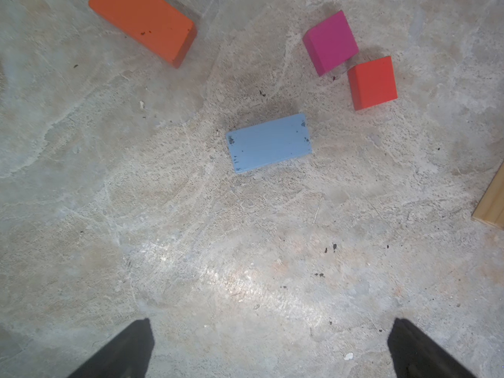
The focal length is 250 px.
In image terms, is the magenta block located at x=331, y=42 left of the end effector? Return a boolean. false
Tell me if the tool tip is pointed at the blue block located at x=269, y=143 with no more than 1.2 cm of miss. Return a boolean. false
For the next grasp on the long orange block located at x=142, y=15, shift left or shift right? left
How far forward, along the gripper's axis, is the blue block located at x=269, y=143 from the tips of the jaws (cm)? around 12.1 cm
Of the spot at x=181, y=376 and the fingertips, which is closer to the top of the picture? the fingertips
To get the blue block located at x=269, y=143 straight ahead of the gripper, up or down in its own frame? up
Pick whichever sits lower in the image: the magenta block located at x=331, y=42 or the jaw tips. the jaw tips
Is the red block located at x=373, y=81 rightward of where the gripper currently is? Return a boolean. true
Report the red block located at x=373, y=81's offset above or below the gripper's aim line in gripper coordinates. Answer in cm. up by 6.8 cm
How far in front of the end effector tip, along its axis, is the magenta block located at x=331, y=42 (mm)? around 146 mm
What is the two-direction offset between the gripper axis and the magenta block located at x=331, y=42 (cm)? right by 4.6 cm; up by 9.2 cm
